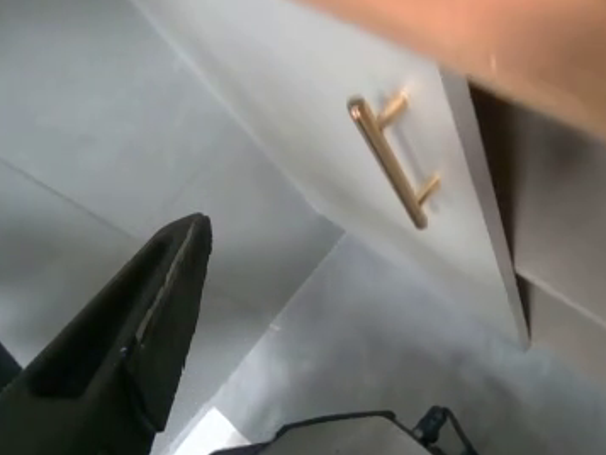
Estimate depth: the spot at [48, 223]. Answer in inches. 25.1 inches
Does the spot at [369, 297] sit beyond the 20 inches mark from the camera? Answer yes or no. Yes
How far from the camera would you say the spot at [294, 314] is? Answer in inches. 39.9 inches
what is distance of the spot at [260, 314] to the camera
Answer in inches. 38.4 inches
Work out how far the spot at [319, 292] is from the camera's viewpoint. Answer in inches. 39.7 inches
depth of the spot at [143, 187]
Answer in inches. 27.3 inches
